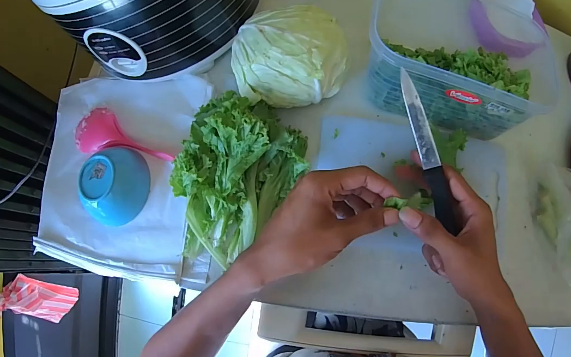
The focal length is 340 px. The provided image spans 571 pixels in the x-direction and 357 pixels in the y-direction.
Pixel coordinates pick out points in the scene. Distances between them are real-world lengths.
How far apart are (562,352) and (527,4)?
6.036ft

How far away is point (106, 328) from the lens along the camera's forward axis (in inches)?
48.27

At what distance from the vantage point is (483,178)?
36.0 cm

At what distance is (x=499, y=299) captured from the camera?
9.50 inches

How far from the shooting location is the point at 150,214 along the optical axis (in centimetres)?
38.8

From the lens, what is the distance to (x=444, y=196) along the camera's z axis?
0.28 m

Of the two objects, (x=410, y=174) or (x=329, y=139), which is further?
(x=329, y=139)

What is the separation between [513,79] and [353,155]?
22.6cm

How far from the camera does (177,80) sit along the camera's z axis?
0.42 m

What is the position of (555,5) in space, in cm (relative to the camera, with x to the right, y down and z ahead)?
(48.2, -34.3, 40.1)

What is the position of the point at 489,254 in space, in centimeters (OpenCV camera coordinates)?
(17.7, 6.1, 24.6)

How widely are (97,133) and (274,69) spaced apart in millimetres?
252

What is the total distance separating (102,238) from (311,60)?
0.33m

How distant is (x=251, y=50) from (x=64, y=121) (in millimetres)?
300

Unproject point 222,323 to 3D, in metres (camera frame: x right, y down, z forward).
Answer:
(-0.060, 0.132, 0.284)

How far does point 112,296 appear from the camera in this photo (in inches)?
49.12

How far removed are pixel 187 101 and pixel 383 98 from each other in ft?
0.78

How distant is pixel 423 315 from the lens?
33.7 centimetres

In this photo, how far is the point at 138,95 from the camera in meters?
0.42
